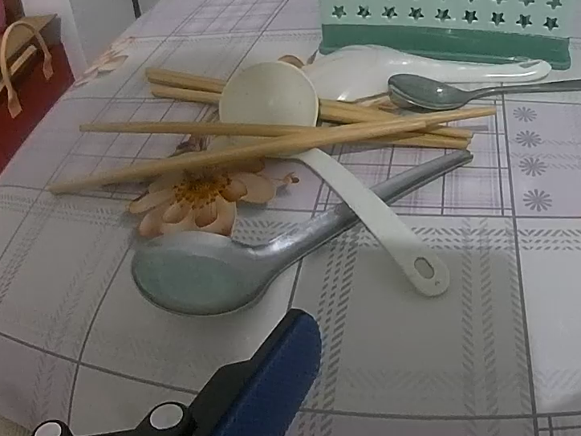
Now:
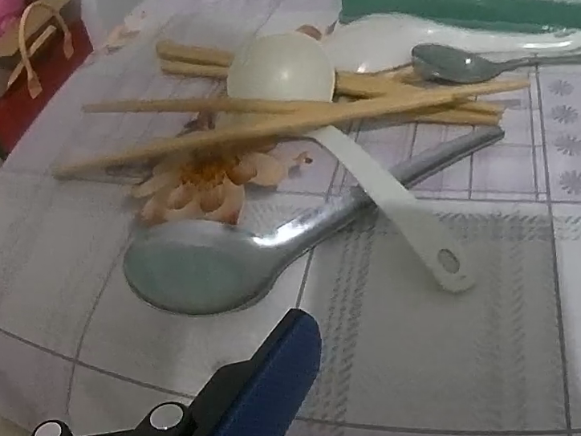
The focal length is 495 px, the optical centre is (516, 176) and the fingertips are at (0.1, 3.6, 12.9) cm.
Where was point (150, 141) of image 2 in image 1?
[145, 161]
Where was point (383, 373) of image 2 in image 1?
[367, 367]
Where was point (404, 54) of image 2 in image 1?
[380, 83]
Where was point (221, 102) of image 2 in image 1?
[213, 125]
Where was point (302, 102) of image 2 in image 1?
[290, 127]
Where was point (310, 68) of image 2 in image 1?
[295, 96]
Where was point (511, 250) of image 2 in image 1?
[480, 259]
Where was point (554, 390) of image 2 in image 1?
[521, 380]
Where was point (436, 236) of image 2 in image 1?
[413, 247]
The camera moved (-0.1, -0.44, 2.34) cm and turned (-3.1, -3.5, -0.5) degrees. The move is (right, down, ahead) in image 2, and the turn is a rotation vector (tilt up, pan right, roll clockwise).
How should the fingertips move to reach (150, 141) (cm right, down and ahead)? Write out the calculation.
Same point in image 1: (145, 161)
Lens distortion: too large to triangulate
Depth by eye: about 21.7 cm
Right of the camera: about -20.1 cm
Down from the camera: about -1.9 cm
Offset = (right, down, depth) - fingertips = (-20.1, -1.9, 21.7) - (0.1, 3.6, 12.9) = (-20.2, -5.5, 8.8) cm
Would the fingertips close on that exact spot? no
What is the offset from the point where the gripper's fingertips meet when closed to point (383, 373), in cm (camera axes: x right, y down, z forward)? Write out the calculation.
Same point in image 1: (367, 367)
Lens distortion: large, but it has little effect on this depth
Without the rotation = (367, 367) rotated by (3.1, 3.5, 0.5) degrees = (400, 333)
Parallax in y = 333 - 373 = -40 px
Pixels from centre = 333 - 176 = 157 px
Depth = (focal length * move down - pixels from centre * move ahead) / parallax = (495 * (-0.44) - 157 * 2.34) / (-40) = (-217.8 - 367.38) / (-40) = -585.18 / (-40) = 14.6 cm
Right of the camera: about -4.3 cm
Down from the camera: about 6.3 cm
Offset = (right, down, depth) - fingertips = (-4.3, 6.3, 14.6) - (0.1, 3.6, 12.9) = (-4.4, 2.7, 1.7) cm
Would the fingertips close on that exact spot? no
